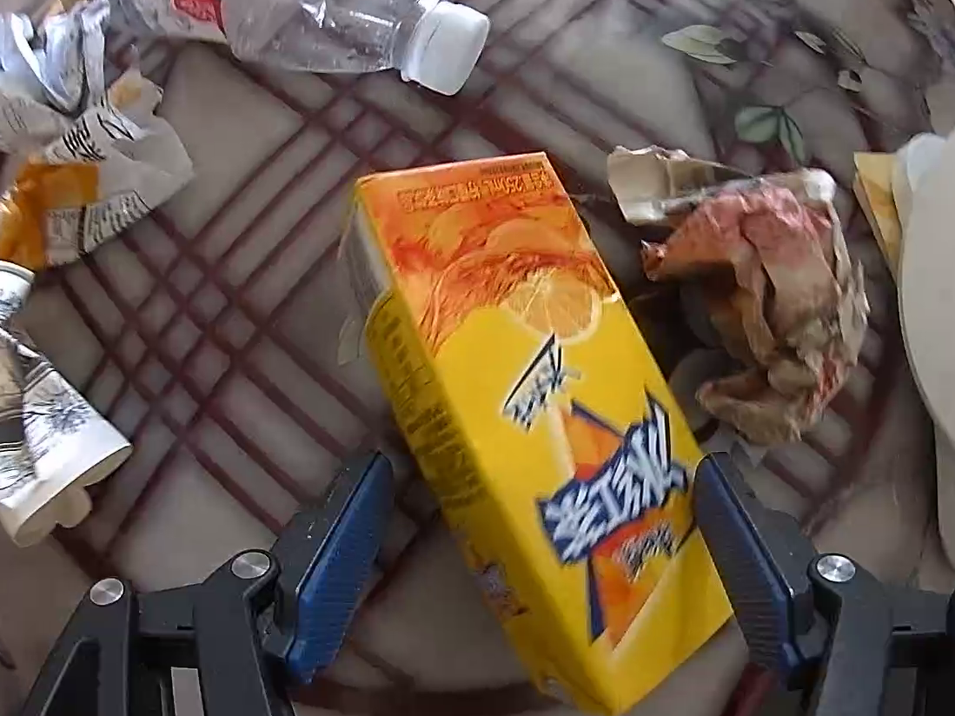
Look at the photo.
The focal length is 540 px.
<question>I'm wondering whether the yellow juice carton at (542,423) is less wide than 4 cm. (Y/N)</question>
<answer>N</answer>
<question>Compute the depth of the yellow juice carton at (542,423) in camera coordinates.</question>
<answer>11.0 cm</answer>
